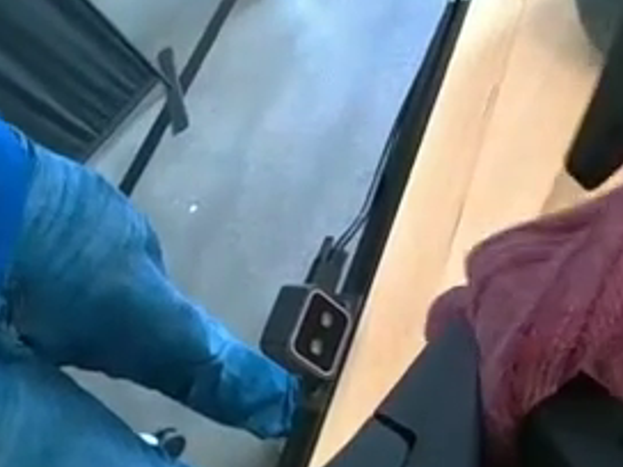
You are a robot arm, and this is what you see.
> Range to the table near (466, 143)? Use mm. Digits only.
526
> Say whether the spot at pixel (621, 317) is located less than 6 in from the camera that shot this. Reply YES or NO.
YES
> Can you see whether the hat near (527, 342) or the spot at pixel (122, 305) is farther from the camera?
spot at pixel (122, 305)
